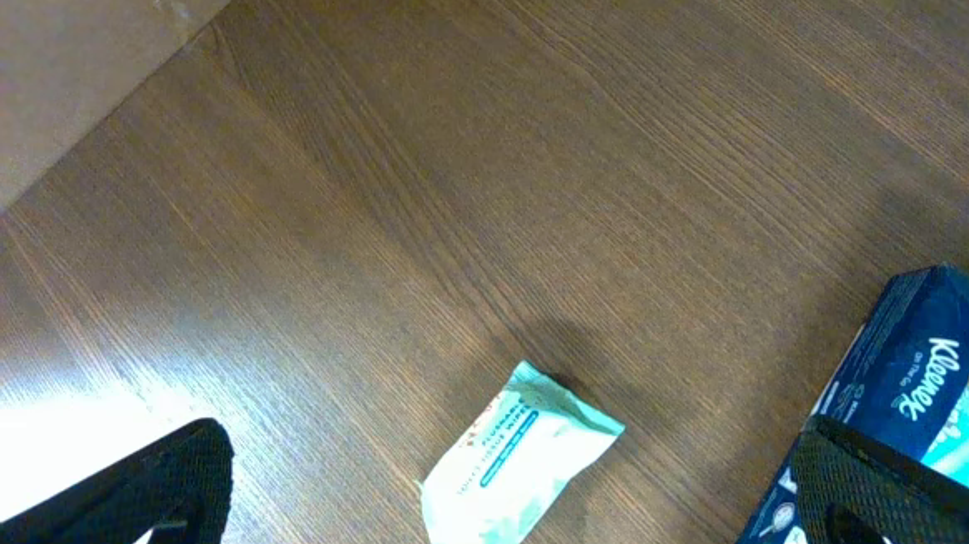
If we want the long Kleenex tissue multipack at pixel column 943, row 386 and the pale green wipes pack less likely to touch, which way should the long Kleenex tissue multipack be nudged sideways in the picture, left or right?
Right.

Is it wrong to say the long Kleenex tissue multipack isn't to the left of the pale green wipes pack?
No.

